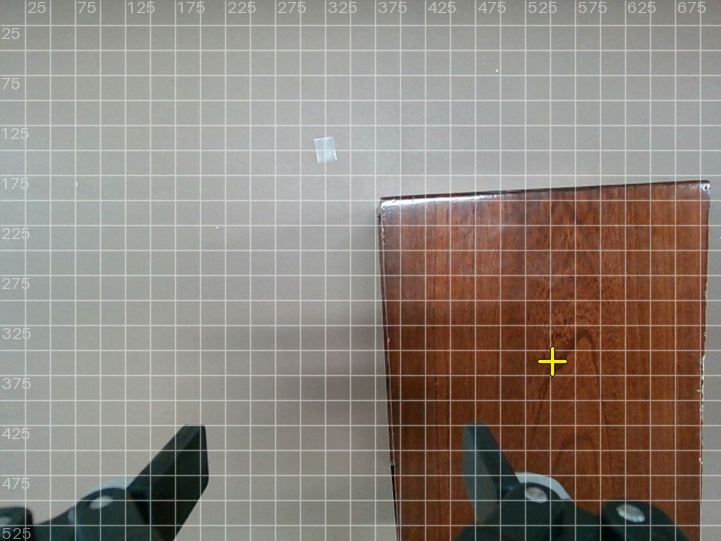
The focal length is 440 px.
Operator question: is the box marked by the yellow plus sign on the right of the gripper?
Yep
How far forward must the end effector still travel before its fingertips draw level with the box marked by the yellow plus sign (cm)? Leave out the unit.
18.6
